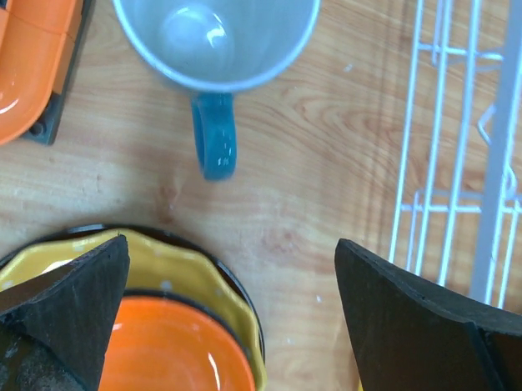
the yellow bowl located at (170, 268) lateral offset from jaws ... 39 mm to the left
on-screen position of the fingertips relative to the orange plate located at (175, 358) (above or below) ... Above
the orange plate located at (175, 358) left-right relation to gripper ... Left
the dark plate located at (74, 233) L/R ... Left
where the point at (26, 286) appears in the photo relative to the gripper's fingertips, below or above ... Below
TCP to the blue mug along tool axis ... 150 mm
